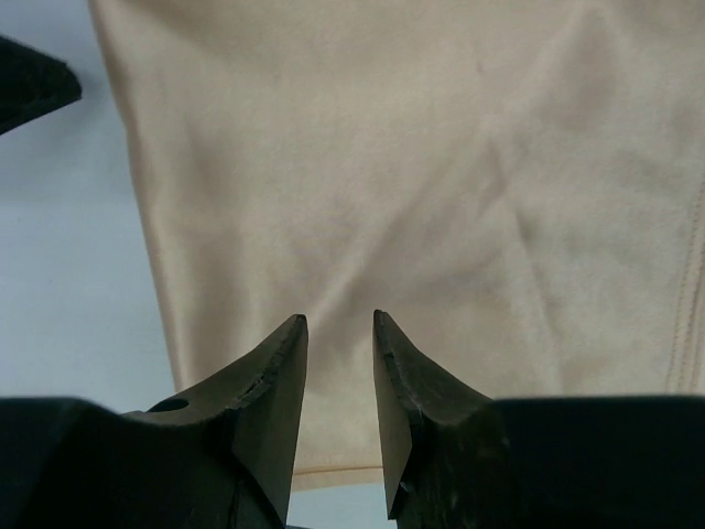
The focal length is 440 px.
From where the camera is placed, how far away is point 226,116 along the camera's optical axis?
18.7 centimetres

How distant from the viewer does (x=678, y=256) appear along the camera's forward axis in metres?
0.171

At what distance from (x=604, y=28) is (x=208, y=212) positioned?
6.89 inches

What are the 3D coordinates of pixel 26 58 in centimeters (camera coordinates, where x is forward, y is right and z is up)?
(16.7, -12.7, 8.1)

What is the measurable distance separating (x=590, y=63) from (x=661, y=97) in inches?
1.12

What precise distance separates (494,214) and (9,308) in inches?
10.36

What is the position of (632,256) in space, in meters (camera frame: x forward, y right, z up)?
(0.174, 0.113, 0.005)

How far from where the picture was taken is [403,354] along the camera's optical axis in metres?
0.104

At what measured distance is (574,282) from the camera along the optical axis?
182mm

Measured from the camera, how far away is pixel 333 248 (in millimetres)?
194

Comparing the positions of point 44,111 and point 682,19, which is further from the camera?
point 44,111

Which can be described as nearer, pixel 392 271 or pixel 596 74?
pixel 596 74

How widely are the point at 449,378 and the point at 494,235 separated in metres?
0.106

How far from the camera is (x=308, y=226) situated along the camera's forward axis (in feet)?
0.633

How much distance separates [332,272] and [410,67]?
91mm

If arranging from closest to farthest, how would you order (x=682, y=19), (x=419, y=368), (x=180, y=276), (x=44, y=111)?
1. (x=419, y=368)
2. (x=682, y=19)
3. (x=44, y=111)
4. (x=180, y=276)

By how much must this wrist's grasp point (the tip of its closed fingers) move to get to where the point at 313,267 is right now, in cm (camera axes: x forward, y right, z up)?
(4.9, -1.4, 1.9)

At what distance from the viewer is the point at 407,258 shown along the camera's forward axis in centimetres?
19.2

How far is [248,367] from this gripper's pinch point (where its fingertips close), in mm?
56

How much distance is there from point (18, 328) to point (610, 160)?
0.311 m

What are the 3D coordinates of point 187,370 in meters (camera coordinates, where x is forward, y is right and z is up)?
(0.228, -0.088, -0.054)

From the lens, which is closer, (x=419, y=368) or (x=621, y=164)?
(x=419, y=368)

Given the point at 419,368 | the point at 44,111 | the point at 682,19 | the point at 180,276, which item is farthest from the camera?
the point at 180,276

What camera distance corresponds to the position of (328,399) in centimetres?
22.2

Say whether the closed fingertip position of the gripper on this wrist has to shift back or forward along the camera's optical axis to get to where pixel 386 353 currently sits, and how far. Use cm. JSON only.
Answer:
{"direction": "back", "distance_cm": 4.3}

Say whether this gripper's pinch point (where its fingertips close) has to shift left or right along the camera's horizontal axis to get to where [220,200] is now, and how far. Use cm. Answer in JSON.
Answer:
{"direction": "left", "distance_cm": 5.6}

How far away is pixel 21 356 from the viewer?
251 mm
